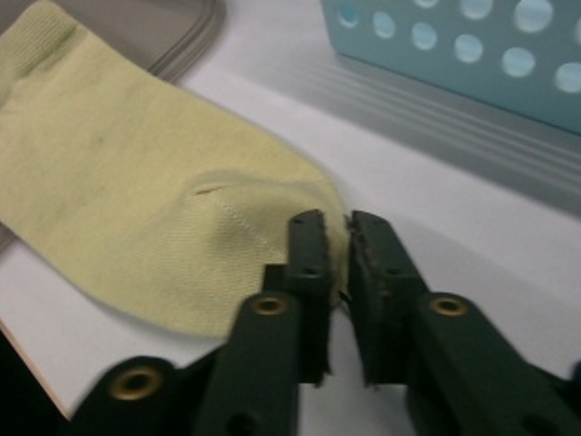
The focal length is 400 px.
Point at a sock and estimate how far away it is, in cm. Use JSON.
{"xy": [126, 208], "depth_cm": 13.0}
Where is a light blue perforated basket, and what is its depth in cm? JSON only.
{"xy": [556, 75], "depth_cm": 10.8}
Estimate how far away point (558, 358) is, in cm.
9.5
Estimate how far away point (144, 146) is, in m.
0.15
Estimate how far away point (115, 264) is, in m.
0.11
